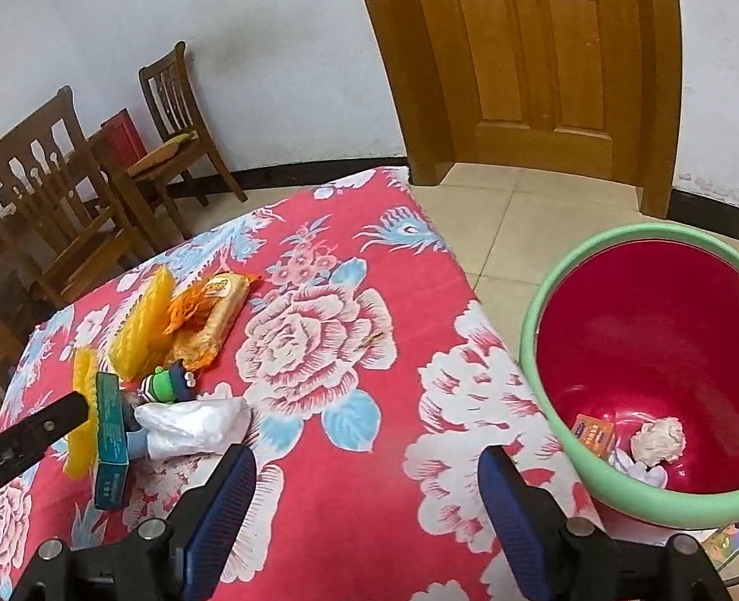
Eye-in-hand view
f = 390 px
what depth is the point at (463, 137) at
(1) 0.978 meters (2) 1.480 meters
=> 2
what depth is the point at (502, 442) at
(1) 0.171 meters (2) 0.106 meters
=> 1
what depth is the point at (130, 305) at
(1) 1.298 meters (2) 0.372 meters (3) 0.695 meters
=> 2
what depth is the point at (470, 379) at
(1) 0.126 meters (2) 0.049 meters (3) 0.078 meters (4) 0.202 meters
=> 4
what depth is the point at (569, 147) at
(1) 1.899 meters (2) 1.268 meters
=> 2
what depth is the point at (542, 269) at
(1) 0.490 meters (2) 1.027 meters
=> 2
